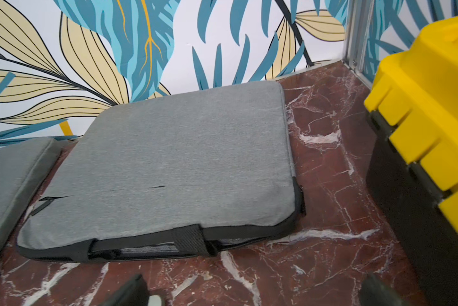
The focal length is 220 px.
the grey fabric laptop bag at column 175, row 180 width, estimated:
39 cm
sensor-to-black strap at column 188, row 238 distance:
25 cm
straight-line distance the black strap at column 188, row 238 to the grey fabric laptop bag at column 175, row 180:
9 cm
